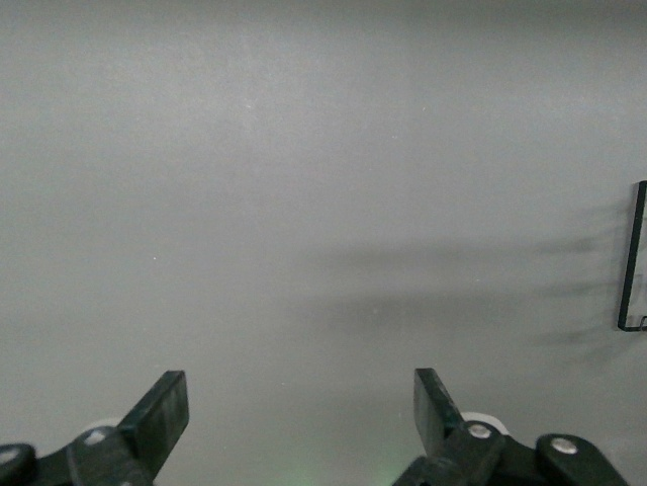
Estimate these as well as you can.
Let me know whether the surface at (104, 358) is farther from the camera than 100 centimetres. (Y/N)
N
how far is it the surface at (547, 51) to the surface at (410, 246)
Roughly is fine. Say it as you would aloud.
thirty-one centimetres
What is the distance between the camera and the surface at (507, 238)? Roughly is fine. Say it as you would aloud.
fifty-six centimetres
